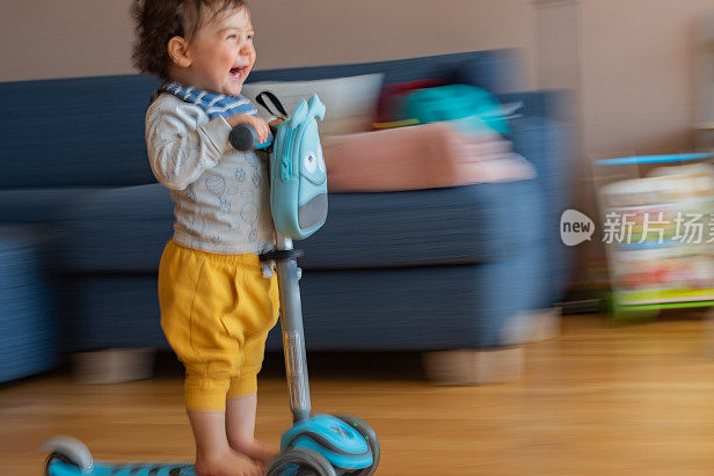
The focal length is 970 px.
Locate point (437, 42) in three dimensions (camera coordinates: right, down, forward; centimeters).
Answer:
(28, -67, 331)

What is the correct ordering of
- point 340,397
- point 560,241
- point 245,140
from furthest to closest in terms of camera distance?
point 560,241
point 340,397
point 245,140

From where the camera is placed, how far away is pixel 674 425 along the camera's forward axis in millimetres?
1679

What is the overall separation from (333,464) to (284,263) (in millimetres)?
281

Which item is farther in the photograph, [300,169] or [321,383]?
[321,383]

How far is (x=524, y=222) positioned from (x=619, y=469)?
0.82m

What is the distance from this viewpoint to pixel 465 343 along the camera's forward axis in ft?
6.69

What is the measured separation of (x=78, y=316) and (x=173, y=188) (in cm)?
103

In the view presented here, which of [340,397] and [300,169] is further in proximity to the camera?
[340,397]

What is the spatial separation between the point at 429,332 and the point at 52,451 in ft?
2.84

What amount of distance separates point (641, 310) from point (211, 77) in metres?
1.74

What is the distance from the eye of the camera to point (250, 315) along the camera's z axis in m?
1.37

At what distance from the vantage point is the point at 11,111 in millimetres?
3163

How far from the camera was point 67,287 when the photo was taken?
228cm

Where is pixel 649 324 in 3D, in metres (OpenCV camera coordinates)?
(0.80, 0.24, 2.68)

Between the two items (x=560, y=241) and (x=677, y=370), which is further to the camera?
(x=560, y=241)

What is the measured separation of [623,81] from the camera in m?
3.20

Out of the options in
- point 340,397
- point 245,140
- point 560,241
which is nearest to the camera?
point 245,140

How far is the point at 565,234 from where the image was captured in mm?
3026

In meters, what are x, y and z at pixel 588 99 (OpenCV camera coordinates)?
(0.77, -0.46, 3.23)

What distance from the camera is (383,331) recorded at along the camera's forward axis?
2098 mm

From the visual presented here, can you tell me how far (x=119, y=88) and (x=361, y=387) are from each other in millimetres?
1458

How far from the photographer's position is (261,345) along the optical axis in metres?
1.43
